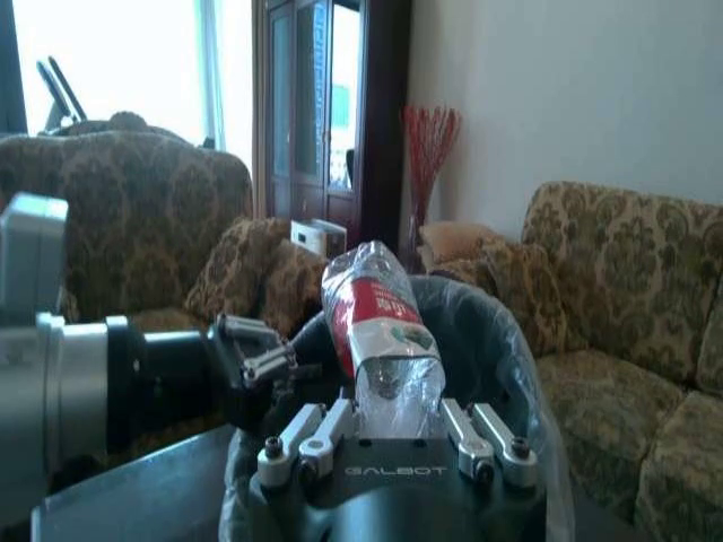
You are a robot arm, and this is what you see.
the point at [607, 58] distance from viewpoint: 180.7 centimeters
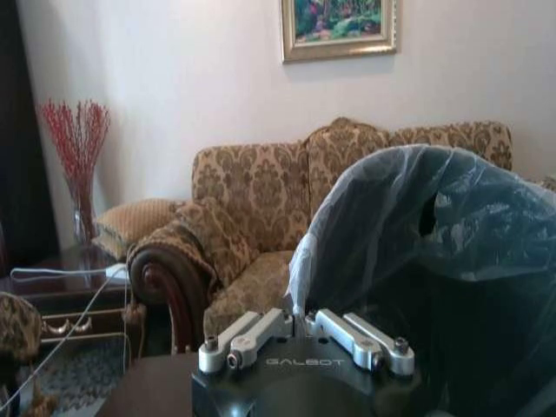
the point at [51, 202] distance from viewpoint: 213.2 centimeters
